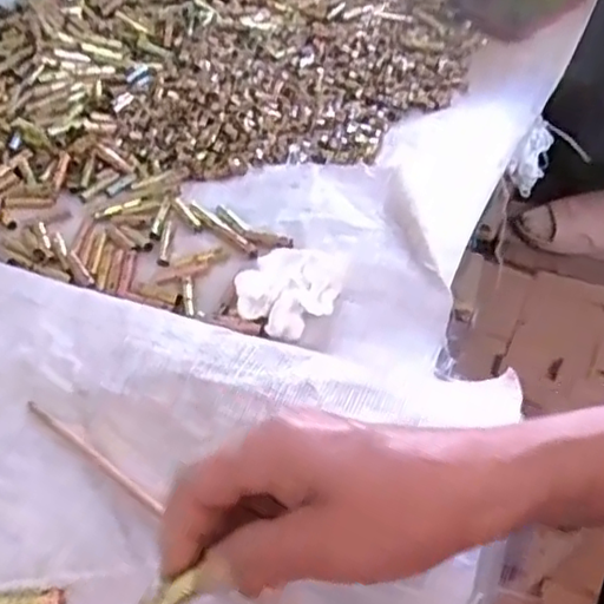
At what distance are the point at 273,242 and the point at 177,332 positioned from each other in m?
0.10

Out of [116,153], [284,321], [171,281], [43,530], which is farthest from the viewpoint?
[116,153]

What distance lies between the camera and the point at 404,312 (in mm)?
472

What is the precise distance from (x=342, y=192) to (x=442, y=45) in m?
0.28

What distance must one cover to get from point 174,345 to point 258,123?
0.25m

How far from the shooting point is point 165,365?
0.42 m

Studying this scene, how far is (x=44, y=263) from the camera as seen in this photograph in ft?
1.78

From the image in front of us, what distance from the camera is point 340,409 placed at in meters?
0.38

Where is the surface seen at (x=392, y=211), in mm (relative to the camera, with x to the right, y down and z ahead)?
(63, -63, 514)

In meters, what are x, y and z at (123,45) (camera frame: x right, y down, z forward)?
(-0.180, -0.259, 0.737)

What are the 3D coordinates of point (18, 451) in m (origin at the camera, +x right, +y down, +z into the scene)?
(-0.154, 0.081, 0.397)

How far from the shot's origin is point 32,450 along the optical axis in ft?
1.30

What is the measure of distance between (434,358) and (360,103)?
304 millimetres

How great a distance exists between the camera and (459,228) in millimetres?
514

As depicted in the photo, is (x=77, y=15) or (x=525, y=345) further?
(x=525, y=345)

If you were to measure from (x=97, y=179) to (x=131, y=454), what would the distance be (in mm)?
290

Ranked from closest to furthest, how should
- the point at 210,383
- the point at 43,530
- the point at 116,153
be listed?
the point at 43,530 < the point at 210,383 < the point at 116,153

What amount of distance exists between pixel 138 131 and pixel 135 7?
27.2 cm

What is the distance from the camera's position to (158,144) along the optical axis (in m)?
0.62

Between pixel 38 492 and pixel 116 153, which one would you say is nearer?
pixel 38 492

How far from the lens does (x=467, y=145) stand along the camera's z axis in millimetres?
599

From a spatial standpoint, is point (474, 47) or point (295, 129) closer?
point (295, 129)

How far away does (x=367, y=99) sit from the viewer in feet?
2.21
